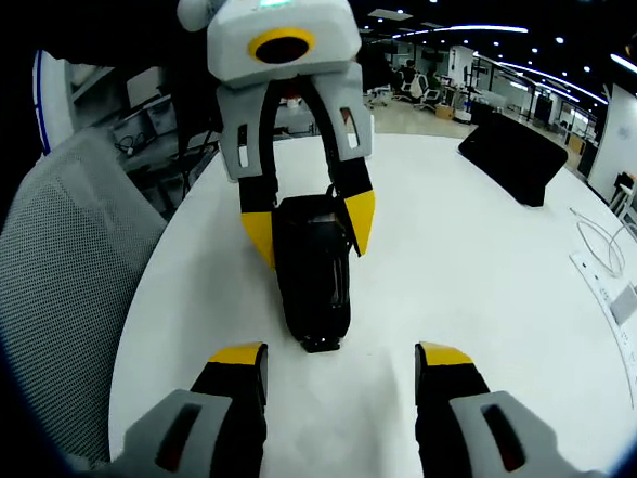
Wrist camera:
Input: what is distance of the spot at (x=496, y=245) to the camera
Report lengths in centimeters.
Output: 21.5 cm
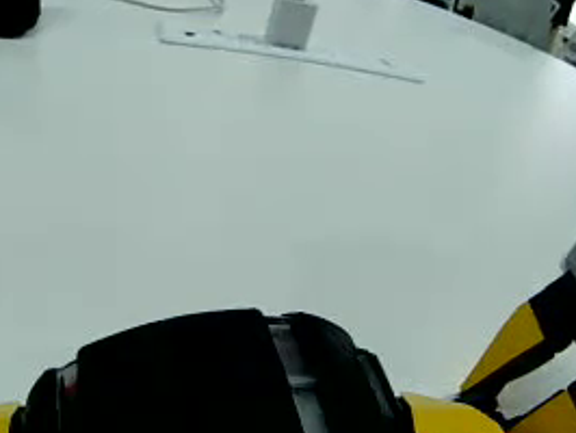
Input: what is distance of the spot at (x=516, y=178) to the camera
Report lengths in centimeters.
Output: 38.4 cm
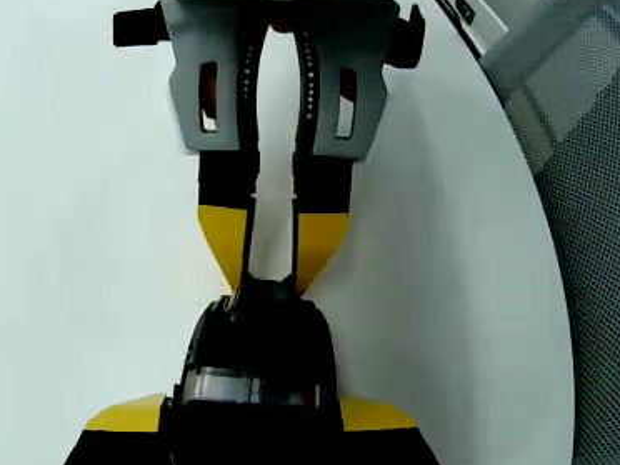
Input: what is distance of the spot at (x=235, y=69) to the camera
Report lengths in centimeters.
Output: 12.0 cm
